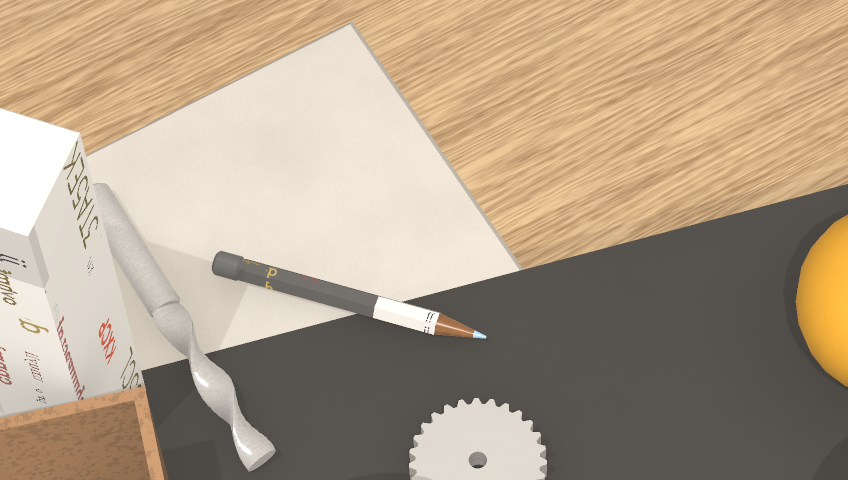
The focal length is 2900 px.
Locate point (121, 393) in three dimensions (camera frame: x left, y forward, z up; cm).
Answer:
(9.7, 93.0, -4.9)

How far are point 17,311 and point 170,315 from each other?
129 mm

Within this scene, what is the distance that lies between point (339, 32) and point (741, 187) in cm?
98.0

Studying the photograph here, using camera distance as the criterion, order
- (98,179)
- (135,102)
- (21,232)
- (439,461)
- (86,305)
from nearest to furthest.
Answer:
(21,232)
(86,305)
(439,461)
(98,179)
(135,102)

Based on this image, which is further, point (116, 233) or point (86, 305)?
point (116, 233)

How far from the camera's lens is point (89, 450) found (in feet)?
3.123

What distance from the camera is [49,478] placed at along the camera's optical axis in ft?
3.159

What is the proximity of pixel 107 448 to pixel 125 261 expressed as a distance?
0.313 ft

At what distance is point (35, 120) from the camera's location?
0.862 metres

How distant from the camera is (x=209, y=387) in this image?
1.004m

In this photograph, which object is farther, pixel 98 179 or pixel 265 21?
pixel 265 21

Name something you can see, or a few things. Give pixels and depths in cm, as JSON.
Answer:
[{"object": "pencil", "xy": [338, 296], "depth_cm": 102.0}]

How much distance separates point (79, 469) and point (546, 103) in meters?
1.137

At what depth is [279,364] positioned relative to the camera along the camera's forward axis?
1017mm

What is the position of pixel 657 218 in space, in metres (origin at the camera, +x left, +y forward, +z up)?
(-0.163, 2.019, 0.015)

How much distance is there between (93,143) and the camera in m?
2.062

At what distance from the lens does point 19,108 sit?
6.819ft

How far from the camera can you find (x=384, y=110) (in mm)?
1067
